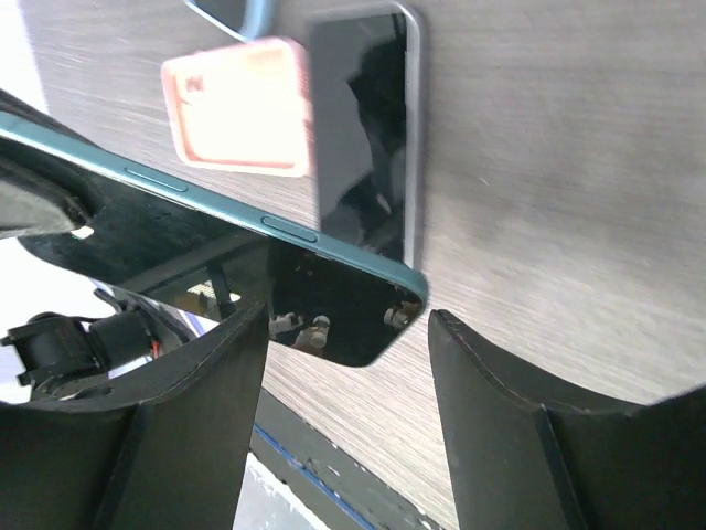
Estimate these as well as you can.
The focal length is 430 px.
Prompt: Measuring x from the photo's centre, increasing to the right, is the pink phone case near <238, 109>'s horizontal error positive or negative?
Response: negative

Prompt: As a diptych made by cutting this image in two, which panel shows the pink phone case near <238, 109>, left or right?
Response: left

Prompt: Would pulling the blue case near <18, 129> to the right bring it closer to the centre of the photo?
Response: yes

